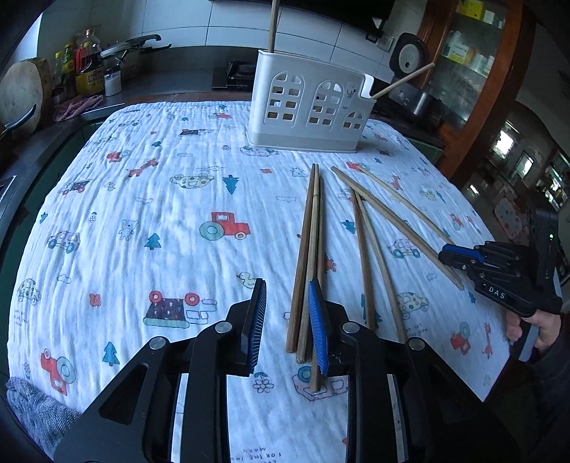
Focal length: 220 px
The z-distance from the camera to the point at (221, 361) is 6.4 centimeters.
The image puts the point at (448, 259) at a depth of 21.3 centimeters.
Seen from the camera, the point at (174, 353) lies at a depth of 6.7 centimeters.
